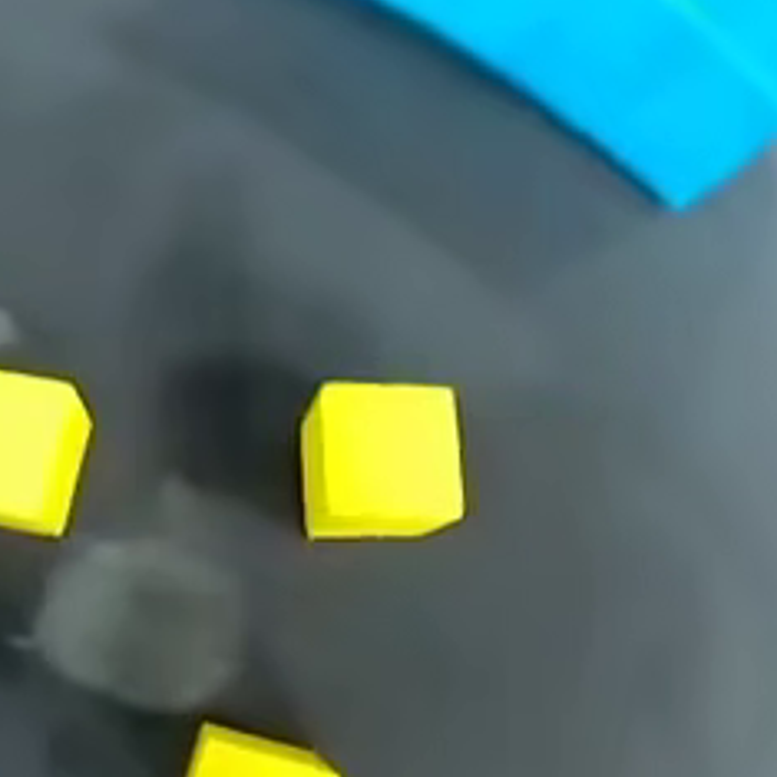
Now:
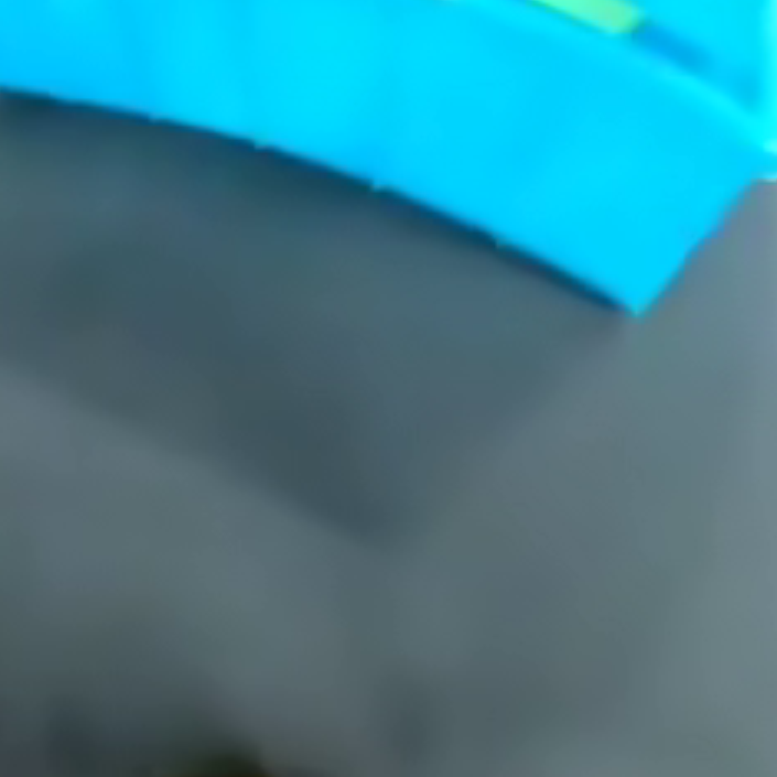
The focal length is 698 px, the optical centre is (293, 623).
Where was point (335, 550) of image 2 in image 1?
[463, 285]
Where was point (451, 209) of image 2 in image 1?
[559, 109]
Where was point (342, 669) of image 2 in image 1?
[462, 360]
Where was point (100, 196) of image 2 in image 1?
[304, 27]
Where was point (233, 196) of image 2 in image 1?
[405, 57]
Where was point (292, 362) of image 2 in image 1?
[442, 167]
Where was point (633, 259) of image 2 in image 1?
[678, 168]
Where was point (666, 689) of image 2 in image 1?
[672, 442]
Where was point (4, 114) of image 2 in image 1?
out of view
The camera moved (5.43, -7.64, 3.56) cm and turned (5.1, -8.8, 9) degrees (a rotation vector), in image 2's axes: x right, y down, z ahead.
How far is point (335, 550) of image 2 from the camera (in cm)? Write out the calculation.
Match in image 1: (463, 285)
Lens distortion: too large to triangulate
Estimated depth ≈ 14.8 cm
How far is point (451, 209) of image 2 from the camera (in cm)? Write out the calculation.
Match in image 1: (559, 109)
Lens distortion: too large to triangulate
Estimated depth ≈ 15.0 cm
